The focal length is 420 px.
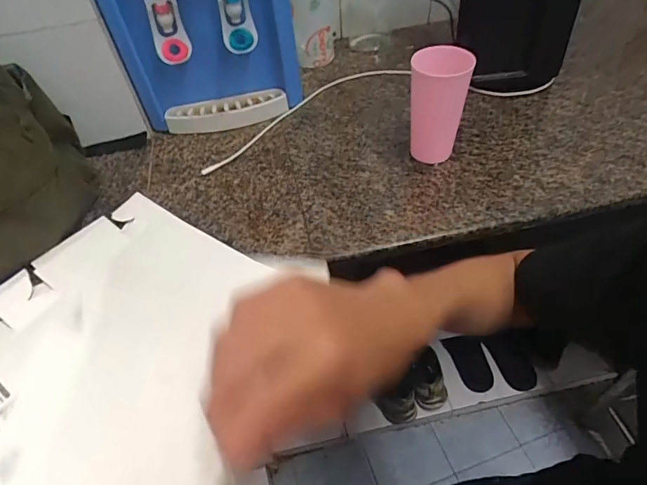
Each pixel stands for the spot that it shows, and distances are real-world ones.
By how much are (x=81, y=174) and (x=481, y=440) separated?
115.0 centimetres

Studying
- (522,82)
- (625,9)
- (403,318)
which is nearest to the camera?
(403,318)

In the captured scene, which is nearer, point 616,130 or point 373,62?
point 616,130

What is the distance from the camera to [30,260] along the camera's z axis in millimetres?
548

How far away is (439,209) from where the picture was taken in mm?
579

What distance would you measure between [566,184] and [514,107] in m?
0.21

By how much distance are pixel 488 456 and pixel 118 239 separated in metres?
1.08

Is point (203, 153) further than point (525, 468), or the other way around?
point (525, 468)

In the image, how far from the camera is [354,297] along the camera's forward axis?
0.27 metres

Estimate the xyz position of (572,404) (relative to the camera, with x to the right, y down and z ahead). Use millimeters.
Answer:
(703, 459, 1194)

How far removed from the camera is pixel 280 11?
625mm

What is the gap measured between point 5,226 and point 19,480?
0.29 meters

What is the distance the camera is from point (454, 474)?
3.629 feet

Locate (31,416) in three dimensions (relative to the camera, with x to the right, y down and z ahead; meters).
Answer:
(-0.285, 0.171, 0.414)

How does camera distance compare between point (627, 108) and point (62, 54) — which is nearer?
point (62, 54)

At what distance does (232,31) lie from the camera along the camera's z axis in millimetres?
636

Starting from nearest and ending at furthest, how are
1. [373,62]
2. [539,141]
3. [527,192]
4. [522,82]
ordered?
1. [527,192]
2. [539,141]
3. [522,82]
4. [373,62]

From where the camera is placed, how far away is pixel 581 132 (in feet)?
2.20

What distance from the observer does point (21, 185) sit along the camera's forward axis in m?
0.50

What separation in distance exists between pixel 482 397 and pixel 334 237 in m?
0.91

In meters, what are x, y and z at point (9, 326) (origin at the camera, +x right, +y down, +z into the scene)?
(-0.367, 0.099, 0.494)

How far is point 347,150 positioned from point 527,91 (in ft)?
1.17

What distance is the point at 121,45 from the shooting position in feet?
2.05
